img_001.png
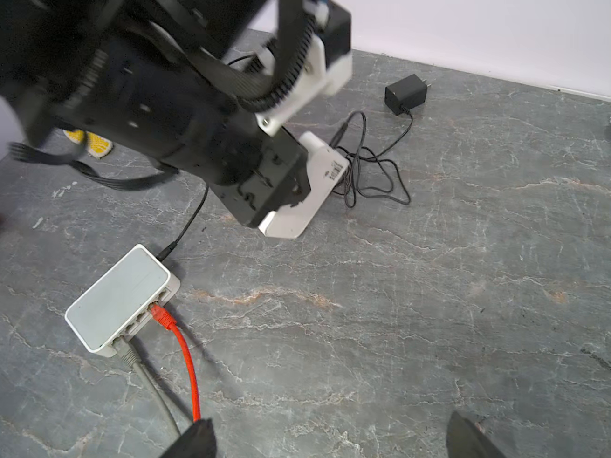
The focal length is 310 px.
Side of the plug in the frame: right.
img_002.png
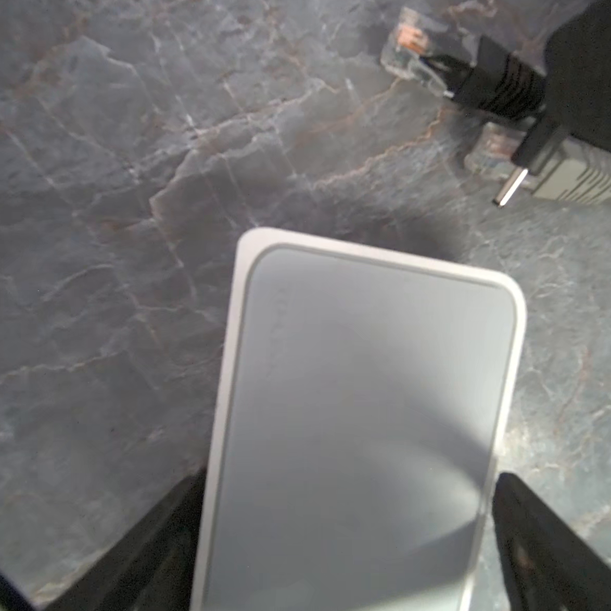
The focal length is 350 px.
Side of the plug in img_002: right.
